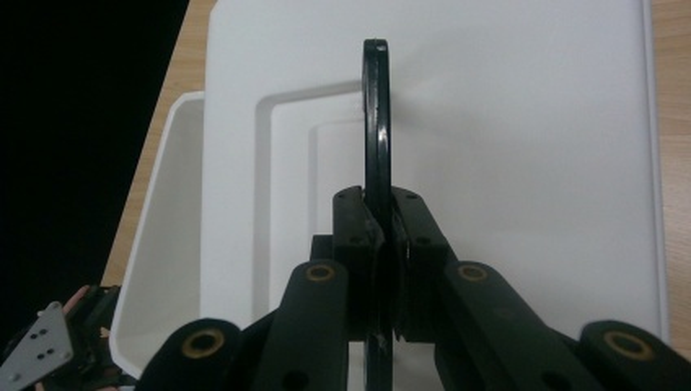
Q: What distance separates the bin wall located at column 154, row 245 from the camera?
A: 35.6 cm
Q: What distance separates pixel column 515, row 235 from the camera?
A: 14.2 cm
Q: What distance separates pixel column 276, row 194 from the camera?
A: 18.7 cm
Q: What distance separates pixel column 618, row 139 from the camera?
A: 12.8 cm
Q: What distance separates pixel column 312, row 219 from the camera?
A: 17.8 cm
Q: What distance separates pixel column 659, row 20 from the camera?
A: 26.9 cm
